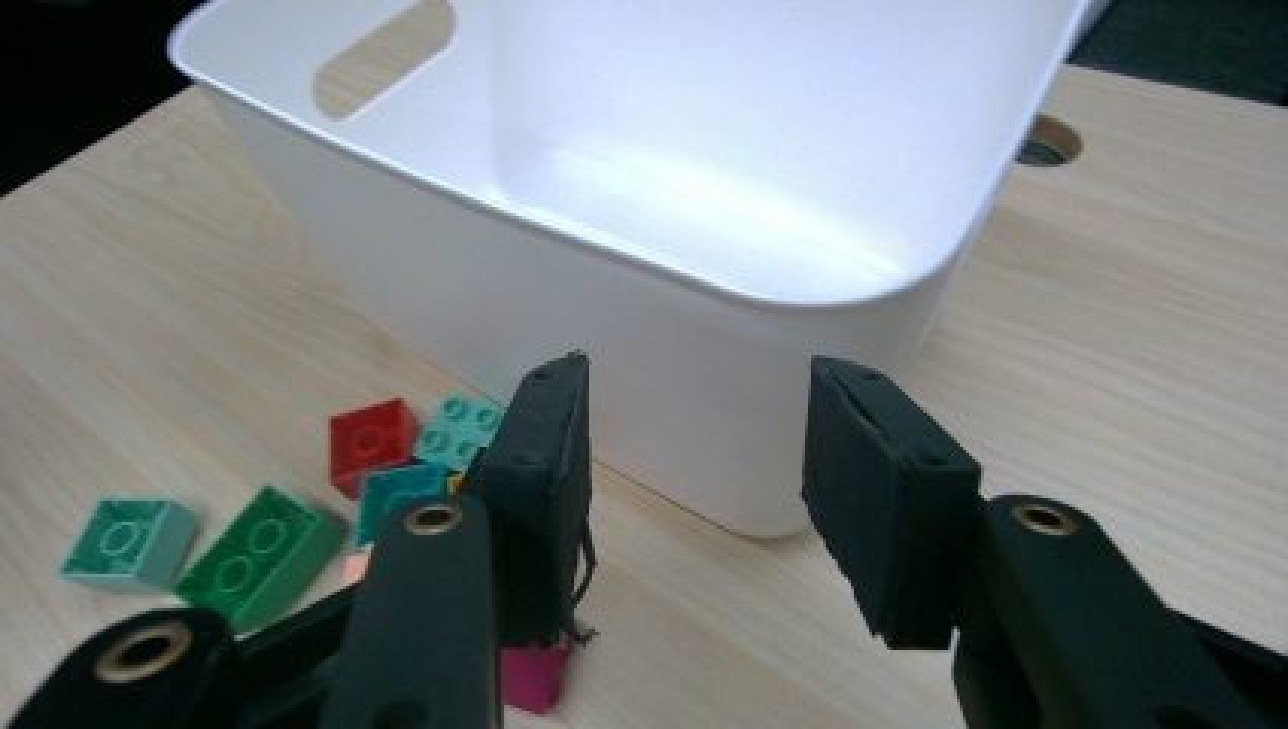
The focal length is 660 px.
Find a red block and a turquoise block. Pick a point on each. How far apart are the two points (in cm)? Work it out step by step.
Red block: at (372, 432), depth ≈ 27.2 cm
Turquoise block: at (463, 426), depth ≈ 27.1 cm
Difference in the image plane ≈ 3.8 cm
Depth difference = 27.2 − 27.1 = 0.1 cm
Total distance = √(difference in the image plane² + depth difference²) = √(3.8² + 0.1²) = 3.8 cm
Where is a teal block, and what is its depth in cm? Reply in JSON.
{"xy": [126, 554], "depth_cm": 25.1}
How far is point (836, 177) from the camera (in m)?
0.306
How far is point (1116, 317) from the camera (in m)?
0.295
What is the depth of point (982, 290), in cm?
31.1
